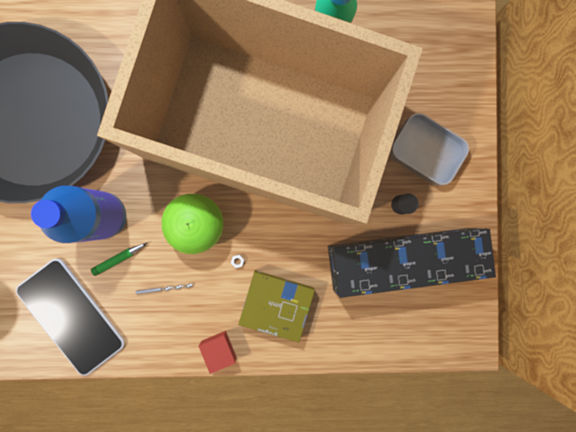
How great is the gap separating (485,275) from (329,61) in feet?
1.134

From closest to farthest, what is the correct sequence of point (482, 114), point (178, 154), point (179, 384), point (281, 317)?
point (178, 154), point (281, 317), point (482, 114), point (179, 384)

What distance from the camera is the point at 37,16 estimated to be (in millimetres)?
640

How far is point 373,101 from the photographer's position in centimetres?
63.4

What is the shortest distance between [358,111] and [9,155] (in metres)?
0.496

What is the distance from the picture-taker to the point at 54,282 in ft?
2.065

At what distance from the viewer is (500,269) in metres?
0.723

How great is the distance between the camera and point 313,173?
2.139 feet

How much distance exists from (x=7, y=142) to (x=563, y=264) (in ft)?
2.491

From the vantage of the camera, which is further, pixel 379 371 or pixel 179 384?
pixel 179 384

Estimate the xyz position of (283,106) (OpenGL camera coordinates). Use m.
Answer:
(-0.007, 0.158, -0.651)

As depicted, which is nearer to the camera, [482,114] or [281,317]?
[281,317]

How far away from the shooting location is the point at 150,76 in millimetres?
538

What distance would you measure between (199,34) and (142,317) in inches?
15.94

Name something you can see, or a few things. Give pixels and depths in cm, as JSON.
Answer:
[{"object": "block", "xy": [217, 352], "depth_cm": 61.8}, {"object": "tray", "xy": [428, 150], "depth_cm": 66.0}, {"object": "box", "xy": [276, 306], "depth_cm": 62.4}, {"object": "bottle", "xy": [78, 214], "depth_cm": 51.0}]

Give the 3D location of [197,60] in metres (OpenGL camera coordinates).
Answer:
(-0.129, 0.223, -0.646)

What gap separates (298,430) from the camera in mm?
1523

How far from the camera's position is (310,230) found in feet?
2.146
